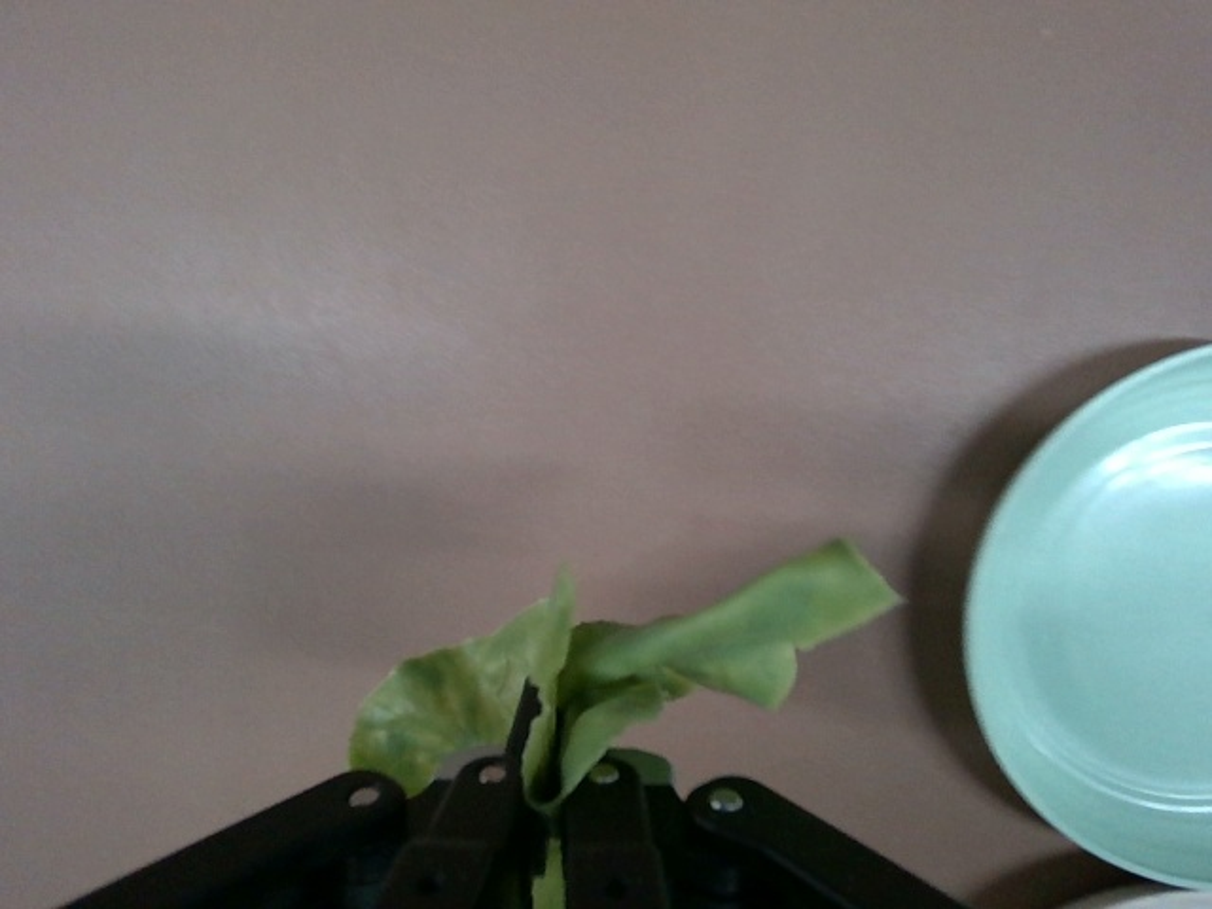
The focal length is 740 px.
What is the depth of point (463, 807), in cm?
10.6
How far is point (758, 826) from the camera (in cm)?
10.3
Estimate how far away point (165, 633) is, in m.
0.30
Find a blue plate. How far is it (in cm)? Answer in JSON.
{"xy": [1087, 633], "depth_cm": 27.4}
